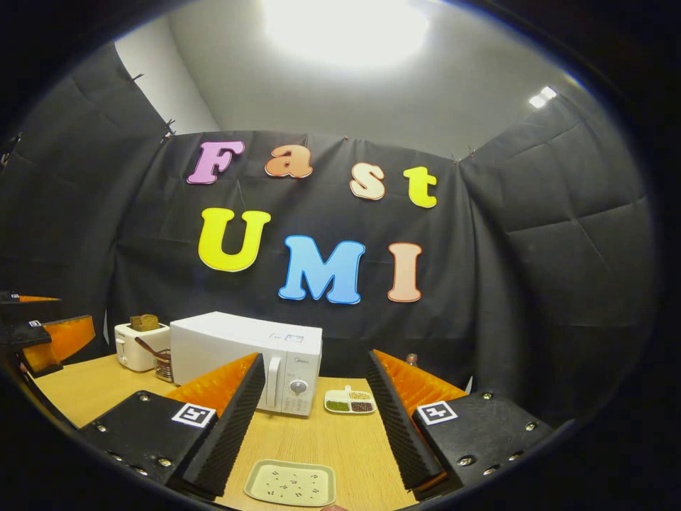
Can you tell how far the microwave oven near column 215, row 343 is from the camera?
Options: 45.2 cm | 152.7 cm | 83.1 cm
45.2 cm
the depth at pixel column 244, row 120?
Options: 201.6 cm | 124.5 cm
201.6 cm
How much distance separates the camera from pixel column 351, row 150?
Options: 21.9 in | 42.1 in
42.1 in
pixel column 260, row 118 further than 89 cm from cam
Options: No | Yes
Yes
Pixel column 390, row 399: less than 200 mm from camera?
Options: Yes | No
Yes
